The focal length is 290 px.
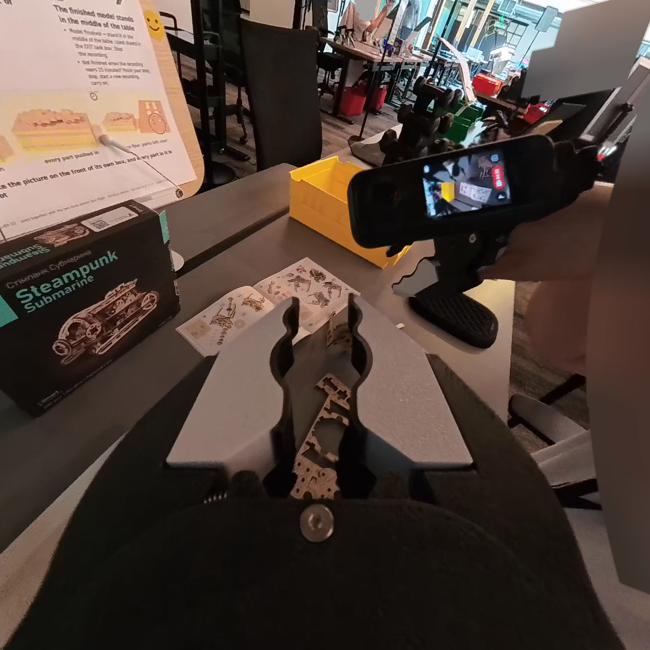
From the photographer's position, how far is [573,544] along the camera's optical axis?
5.1 cm

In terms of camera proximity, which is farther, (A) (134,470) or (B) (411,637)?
(A) (134,470)

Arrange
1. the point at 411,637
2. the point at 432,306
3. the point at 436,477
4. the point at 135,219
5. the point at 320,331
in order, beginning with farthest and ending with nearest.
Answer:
the point at 432,306, the point at 320,331, the point at 135,219, the point at 436,477, the point at 411,637

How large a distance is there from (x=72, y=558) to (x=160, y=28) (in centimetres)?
52.0

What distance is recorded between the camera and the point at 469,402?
7.7 cm

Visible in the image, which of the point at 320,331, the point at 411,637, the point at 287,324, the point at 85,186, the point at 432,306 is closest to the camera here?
the point at 411,637

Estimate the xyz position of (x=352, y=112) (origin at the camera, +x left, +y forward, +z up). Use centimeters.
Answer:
(-39.8, 411.8, 307.3)

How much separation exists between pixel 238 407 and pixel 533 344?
1.050ft

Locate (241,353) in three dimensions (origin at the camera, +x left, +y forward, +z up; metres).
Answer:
(0.028, 0.096, -0.010)

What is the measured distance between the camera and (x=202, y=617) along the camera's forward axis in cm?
4.1

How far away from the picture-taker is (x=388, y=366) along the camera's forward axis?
0.293ft

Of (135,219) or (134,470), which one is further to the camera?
(135,219)

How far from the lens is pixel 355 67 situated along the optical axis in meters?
3.887

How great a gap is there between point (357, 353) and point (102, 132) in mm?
404

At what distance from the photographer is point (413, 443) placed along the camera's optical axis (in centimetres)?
6.7

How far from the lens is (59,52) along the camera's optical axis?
0.898 feet

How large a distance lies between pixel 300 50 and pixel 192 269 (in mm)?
1013

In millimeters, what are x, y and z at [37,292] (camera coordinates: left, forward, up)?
(239, 239, 27)

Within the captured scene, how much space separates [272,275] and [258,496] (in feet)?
1.676

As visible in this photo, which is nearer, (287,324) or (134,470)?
(134,470)

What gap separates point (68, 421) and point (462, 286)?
0.415m

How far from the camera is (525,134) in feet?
3.527

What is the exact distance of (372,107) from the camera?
454.6 centimetres
